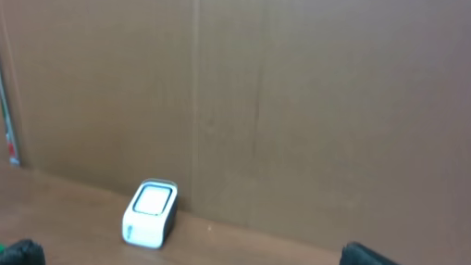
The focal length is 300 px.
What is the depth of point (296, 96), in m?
0.56
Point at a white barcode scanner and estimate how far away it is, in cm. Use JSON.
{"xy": [149, 216], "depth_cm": 61.0}
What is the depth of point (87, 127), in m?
0.83
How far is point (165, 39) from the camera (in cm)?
64.3
